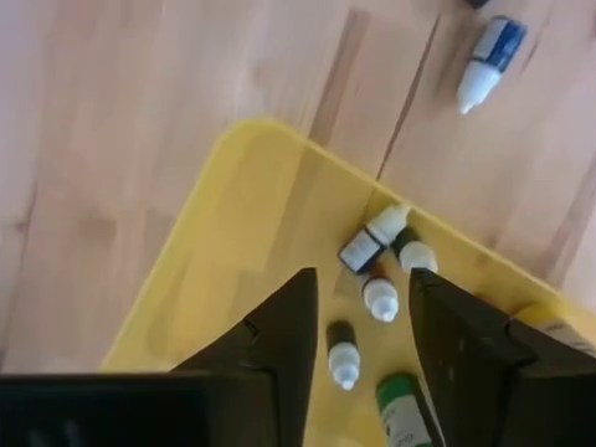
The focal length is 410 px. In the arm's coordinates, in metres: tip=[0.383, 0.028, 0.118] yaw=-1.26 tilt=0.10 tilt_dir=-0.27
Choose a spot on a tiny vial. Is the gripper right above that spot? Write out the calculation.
Tiny vial: pixel (375, 236)
Where the gripper would land: (339, 192)
Gap right in the image ≈ 0.018 m
Gap up in the image ≈ -0.020 m
Image right, in the arm's axes = (cos(yaw), sin(yaw)) = (cos(-1.26), sin(-1.26)) = (0.306, -0.952)
Image up, in the arm's axes = (-sin(yaw), cos(yaw)) = (0.952, 0.306)
Move = gap right × image right + gap up × image up = 0.018 × (0.306, -0.952) + (-0.020) × (0.952, 0.306) = (-0.014, -0.023) m
Goal = tip + move = (0.383, 0.028) + (-0.014, -0.023) = (0.369, 0.005) m
Length of the move = √((-0.014)² + (-0.023)²) = 0.027 m
Lined up (within 0.02 m)? 0.027 ≥ 0.02, so no
